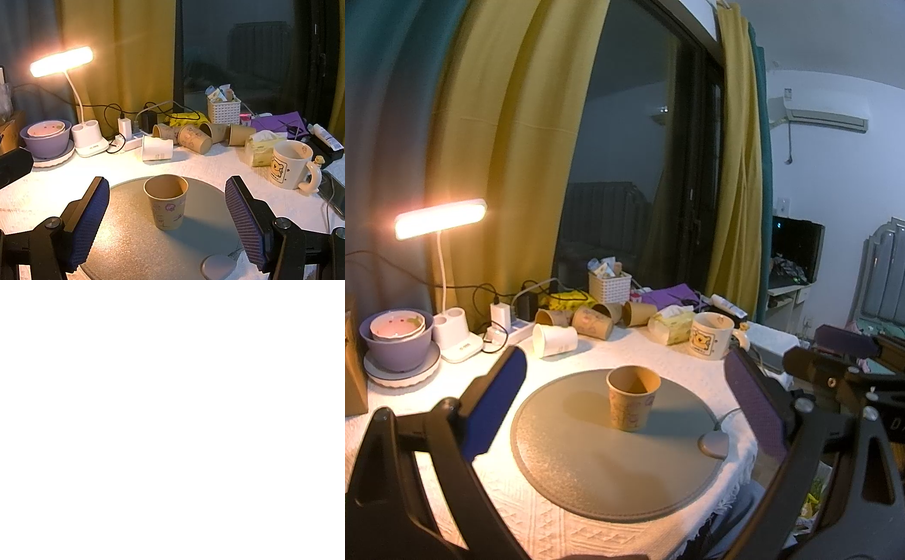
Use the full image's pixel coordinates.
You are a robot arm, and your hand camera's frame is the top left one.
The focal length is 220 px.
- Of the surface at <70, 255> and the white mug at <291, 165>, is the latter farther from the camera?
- yep
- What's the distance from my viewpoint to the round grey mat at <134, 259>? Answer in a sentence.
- The depth of the round grey mat at <134, 259> is 31.0 cm.
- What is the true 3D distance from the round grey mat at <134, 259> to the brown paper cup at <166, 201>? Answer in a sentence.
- The round grey mat at <134, 259> and the brown paper cup at <166, 201> sit about 10.9 cm from each other.
